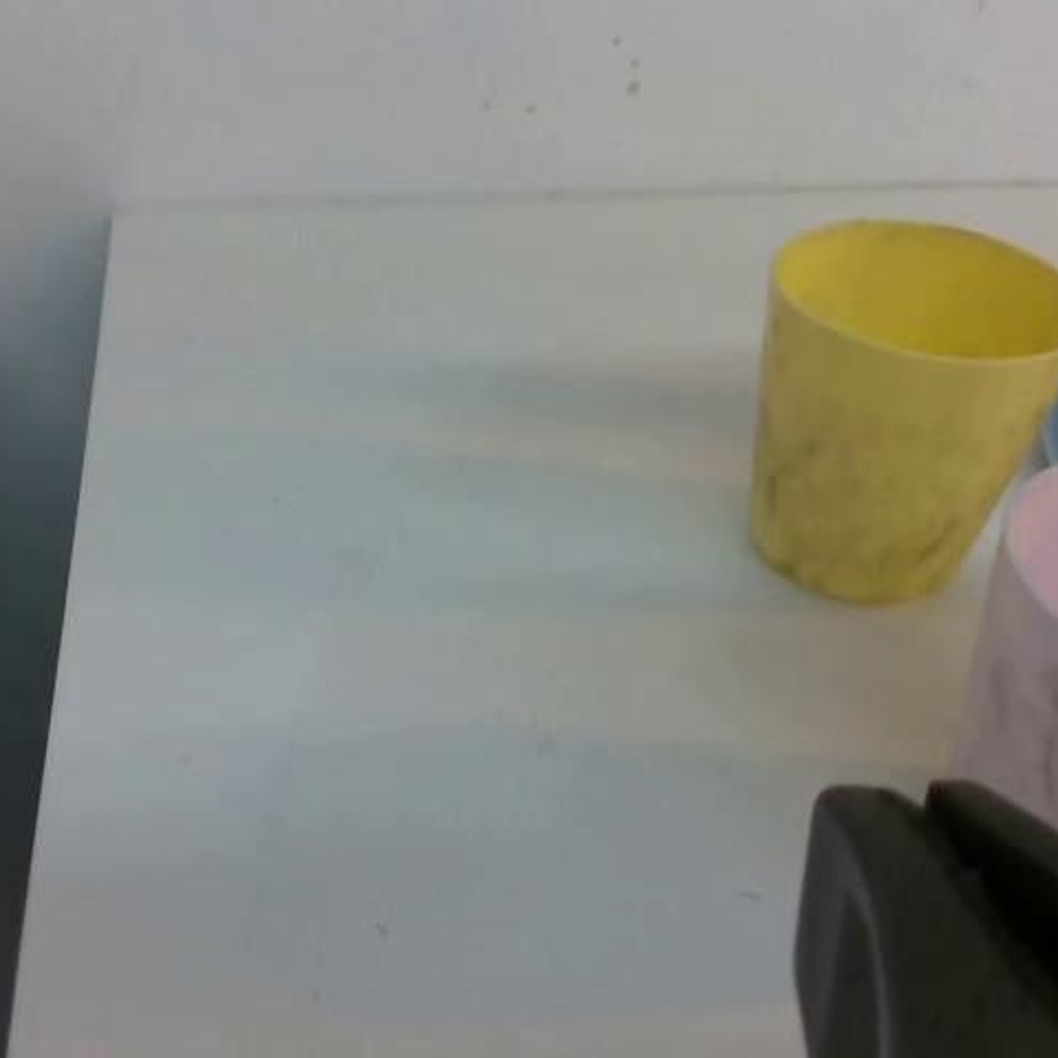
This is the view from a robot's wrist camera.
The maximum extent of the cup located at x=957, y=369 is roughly 105 mm.
